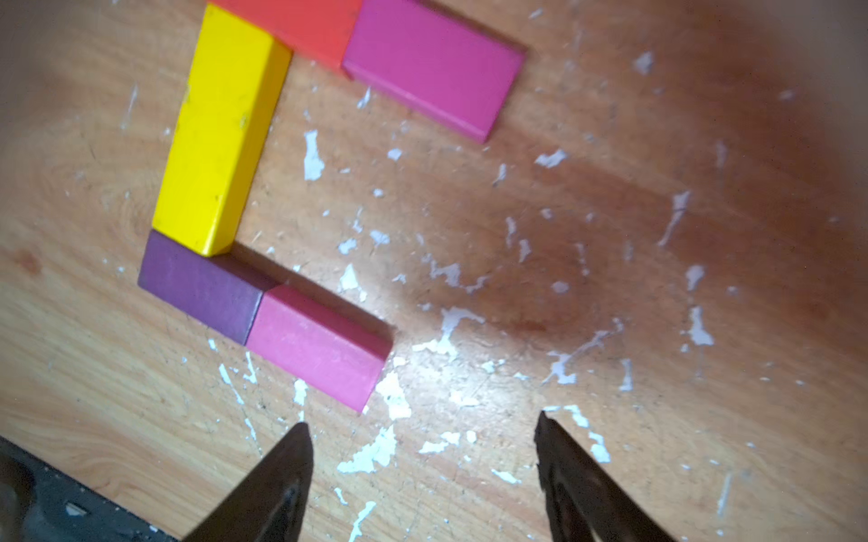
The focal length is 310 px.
### To point the jaws dead-on at the orange block @ [312, 25], how much should they move horizontally and vertically in the gripper's own frame?
(A) right 4.5 cm / down 11.3 cm
(B) right 4.5 cm / up 11.3 cm
(C) left 4.5 cm / up 11.3 cm
(D) left 4.5 cm / down 11.3 cm
(C) left 4.5 cm / up 11.3 cm

### I need to point straight at the purple block @ [215, 288]. How much left/right, how much up/down?
(A) right 9.6 cm / up 1.8 cm
(B) left 9.6 cm / up 1.8 cm
(B) left 9.6 cm / up 1.8 cm

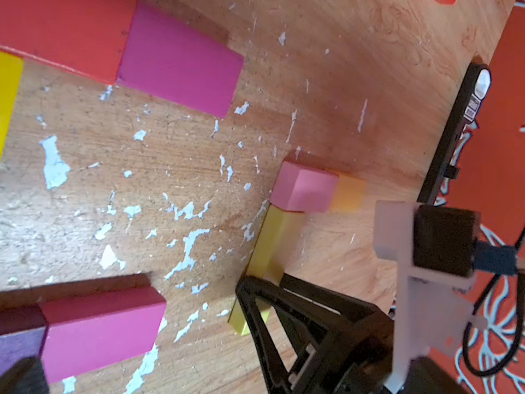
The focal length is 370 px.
### To point the jaws dead-on at the purple block @ [175, 64], how much should they move horizontally and vertically in the gripper's own frame?
(A) left 1.9 cm / up 5.7 cm
(B) left 1.9 cm / down 5.7 cm
(A) left 1.9 cm / up 5.7 cm

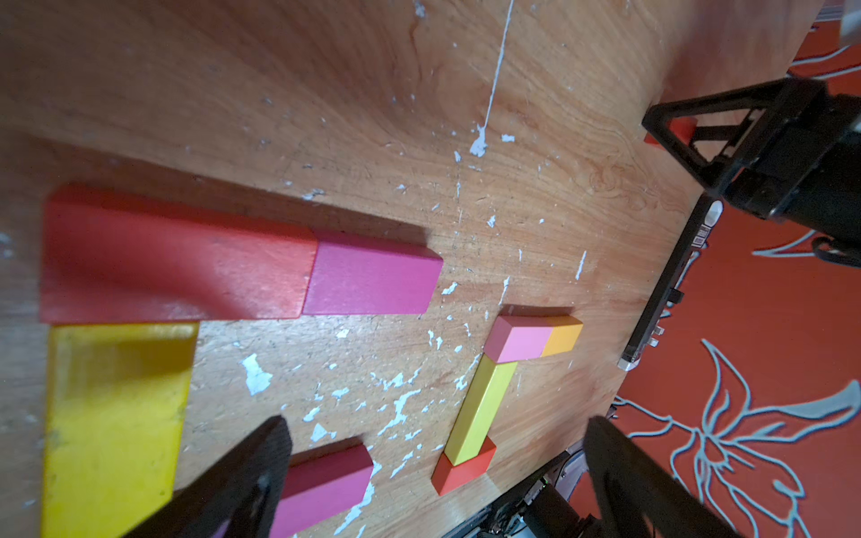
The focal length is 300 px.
### To point the jaws dead-on at the red block @ [141, 260], how much should they move horizontally and vertically in the gripper's own frame?
(A) left 7.6 cm / down 5.3 cm
(B) right 7.6 cm / up 5.3 cm
(C) left 7.6 cm / up 5.3 cm
(D) right 7.6 cm / down 5.3 cm
(C) left 7.6 cm / up 5.3 cm

